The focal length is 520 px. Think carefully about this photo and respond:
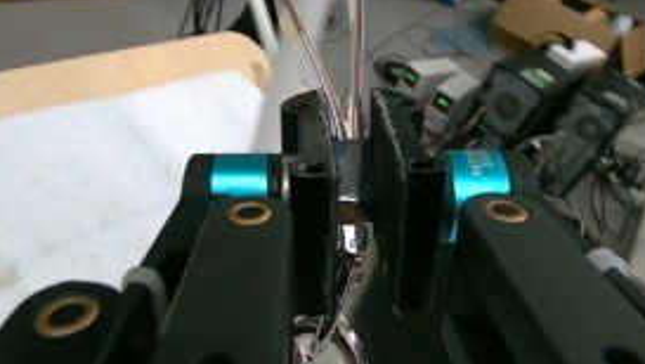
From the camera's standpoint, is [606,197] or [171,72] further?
[606,197]

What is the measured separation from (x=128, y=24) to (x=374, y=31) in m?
1.043

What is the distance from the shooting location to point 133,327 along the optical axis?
5.9cm

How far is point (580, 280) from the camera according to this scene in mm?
63

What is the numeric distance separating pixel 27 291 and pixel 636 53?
256.1cm

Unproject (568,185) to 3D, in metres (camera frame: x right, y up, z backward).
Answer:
(0.769, -0.010, -1.632)

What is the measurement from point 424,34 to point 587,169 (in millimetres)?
1064

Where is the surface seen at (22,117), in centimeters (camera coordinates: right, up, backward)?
(-23.7, 5.1, -39.4)

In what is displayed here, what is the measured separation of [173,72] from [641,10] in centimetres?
290.2

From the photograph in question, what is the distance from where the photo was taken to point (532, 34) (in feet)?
7.538

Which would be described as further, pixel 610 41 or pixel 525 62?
pixel 610 41

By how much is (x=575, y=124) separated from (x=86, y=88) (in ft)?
4.739

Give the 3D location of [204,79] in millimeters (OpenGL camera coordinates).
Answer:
(-116, 101, -496)

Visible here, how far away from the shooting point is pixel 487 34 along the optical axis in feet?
8.392

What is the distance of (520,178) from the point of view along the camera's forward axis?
87 mm

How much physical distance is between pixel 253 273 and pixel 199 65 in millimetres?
511

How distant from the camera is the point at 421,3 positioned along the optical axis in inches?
104.72

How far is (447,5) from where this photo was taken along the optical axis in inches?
107.51

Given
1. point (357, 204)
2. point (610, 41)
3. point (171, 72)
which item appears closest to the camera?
point (357, 204)

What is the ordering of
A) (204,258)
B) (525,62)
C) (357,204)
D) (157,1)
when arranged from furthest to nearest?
(157,1) → (525,62) → (357,204) → (204,258)

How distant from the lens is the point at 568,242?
0.228 feet

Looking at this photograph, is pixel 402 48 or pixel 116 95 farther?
pixel 402 48

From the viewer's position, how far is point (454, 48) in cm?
234.3
